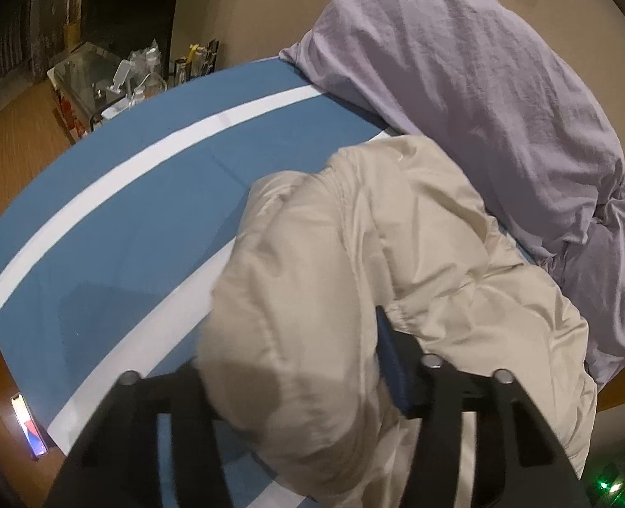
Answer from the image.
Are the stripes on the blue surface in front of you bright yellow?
No, the stripes on the blue surface are white.
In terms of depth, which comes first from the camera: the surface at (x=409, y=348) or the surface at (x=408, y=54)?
I'd say the surface at (x=409, y=348).
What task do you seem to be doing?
You seem to be handling a soft piece of fabric on a bed, perhaps to fold or tidy it.
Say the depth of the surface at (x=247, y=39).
The depth is 525 millimetres.
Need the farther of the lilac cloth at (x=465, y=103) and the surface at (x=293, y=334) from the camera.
The lilac cloth at (x=465, y=103), I'd say.
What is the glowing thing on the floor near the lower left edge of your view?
It looks like a phone or similar small device with its screen lit up.
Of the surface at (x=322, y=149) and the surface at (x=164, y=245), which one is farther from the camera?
The surface at (x=322, y=149) is deeper.
